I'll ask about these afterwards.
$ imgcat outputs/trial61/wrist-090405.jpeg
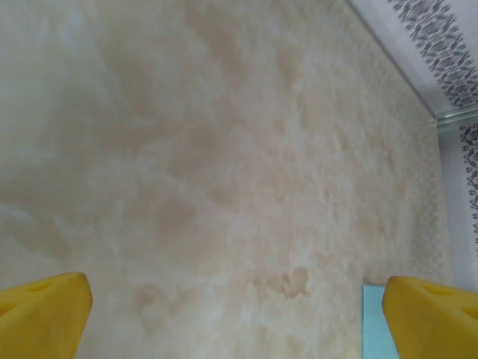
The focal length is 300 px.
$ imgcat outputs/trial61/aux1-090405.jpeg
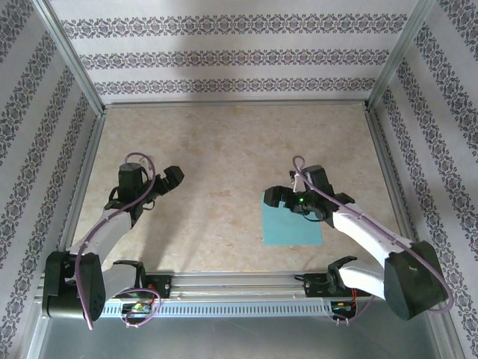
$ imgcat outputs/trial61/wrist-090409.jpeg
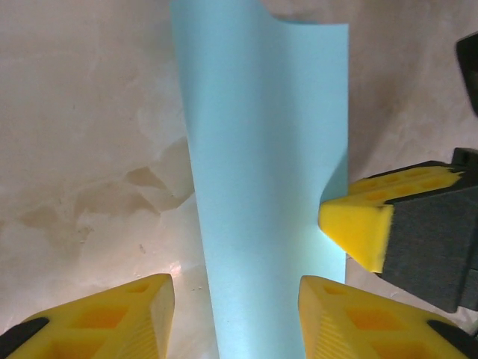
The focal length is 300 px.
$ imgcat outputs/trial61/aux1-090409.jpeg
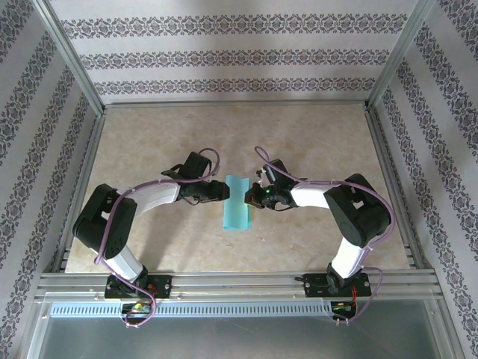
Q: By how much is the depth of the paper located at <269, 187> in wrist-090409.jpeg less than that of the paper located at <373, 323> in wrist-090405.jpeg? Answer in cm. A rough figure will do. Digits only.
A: 21
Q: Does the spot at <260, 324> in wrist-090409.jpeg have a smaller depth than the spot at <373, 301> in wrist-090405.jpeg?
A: yes
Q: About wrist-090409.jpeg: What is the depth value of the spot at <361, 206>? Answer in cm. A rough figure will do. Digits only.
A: 13
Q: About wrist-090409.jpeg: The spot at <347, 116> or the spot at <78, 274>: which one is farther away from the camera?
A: spot at <347, 116>
